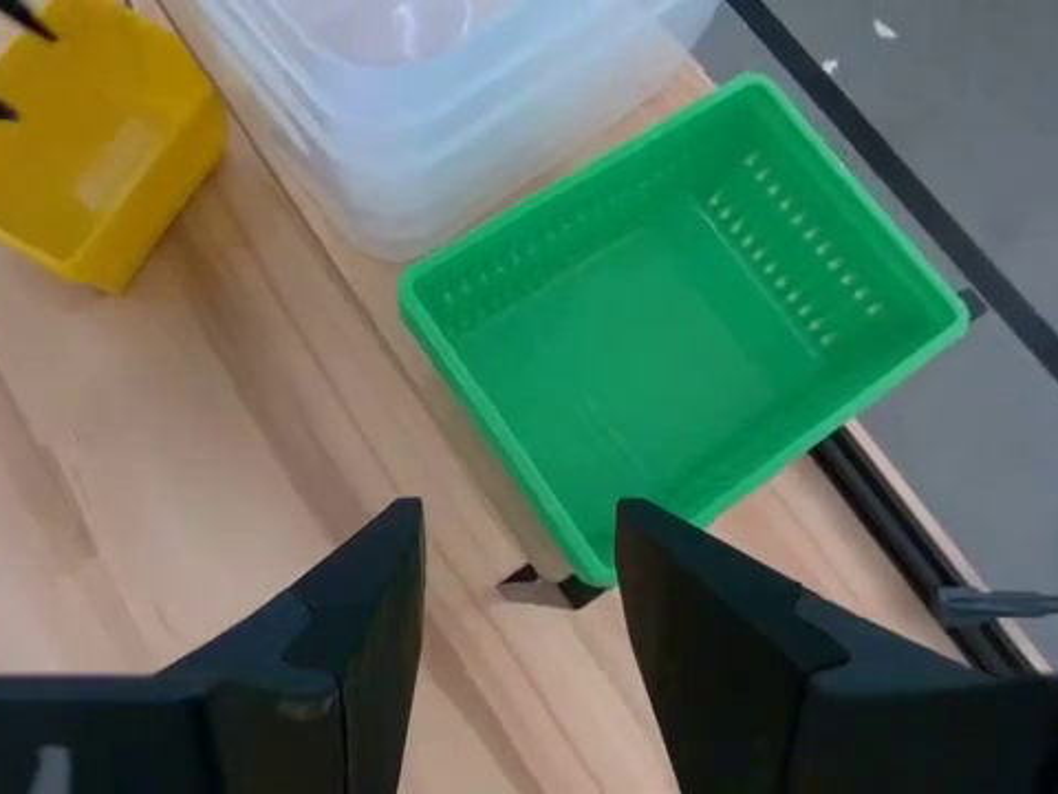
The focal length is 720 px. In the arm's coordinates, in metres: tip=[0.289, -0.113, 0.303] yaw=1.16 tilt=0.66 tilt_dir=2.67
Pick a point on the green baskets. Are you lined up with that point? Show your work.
Green baskets: at (688, 342)
Spot straight below the gripper: (454, 598)
Gap right in the picture ≈ 0.084 m
Gap up in the picture ≈ 0.089 m
Picture right, in the arm's axes = (cos(yaw), sin(yaw)) = (cos(1.16), sin(1.16)) = (0.399, 0.917)
Picture up, in the arm's axes = (-sin(yaw), cos(yaw)) = (-0.917, 0.399)
Move = gap right · picture right + gap up · picture up = 0.084 · (0.399, 0.917) + 0.089 · (-0.917, 0.399) = (-0.048, 0.113) m
New position = tip + move = (0.289, -0.113) + (-0.048, 0.113) = (0.241, 0.000) m
Length of the move = √((-0.048)² + 0.113²) = 0.123 m
Lined up (within 0.02 m)? 0.123 ≥ 0.02, so no
